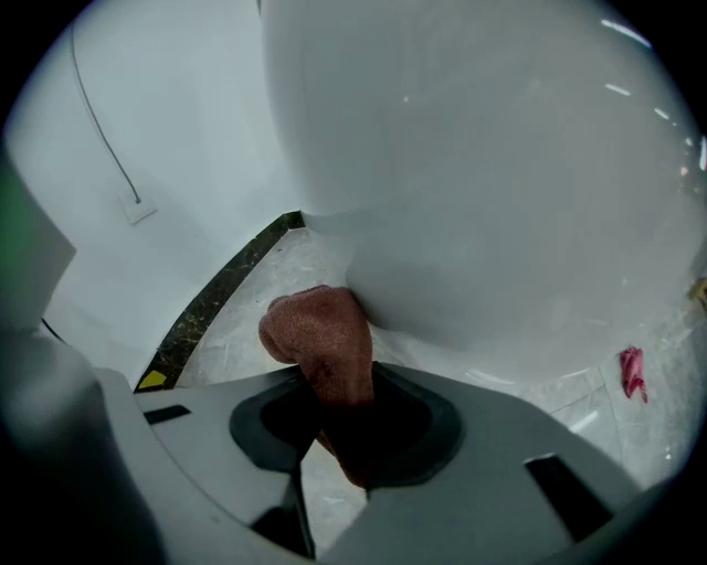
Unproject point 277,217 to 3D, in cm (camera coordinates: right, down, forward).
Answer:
(-38.8, -32.8, 78.6)

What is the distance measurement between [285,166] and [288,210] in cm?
22.2

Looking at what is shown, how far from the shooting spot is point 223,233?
500 millimetres

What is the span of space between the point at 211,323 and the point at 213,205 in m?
0.402

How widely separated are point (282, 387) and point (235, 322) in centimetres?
46.5

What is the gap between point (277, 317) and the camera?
0.082 meters

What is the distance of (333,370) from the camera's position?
0.232ft

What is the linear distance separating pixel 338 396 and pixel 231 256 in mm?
645

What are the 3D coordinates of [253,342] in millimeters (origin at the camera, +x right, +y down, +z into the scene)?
(-237, 146, 349)

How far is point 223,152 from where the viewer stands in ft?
1.486

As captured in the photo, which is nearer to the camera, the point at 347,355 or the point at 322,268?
the point at 347,355

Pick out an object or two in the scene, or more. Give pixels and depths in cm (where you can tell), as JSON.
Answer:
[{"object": "reddish-brown cloth", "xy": [322, 332], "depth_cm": 7.6}, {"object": "toilet", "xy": [497, 167]}, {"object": "small pink scrap", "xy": [632, 372]}]

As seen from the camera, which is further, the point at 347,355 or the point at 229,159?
the point at 229,159

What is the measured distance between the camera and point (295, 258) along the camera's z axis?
2.015ft

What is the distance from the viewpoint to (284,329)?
0.080m

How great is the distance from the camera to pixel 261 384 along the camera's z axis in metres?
0.061

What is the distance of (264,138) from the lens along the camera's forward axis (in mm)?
577

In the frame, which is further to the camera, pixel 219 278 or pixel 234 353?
pixel 219 278
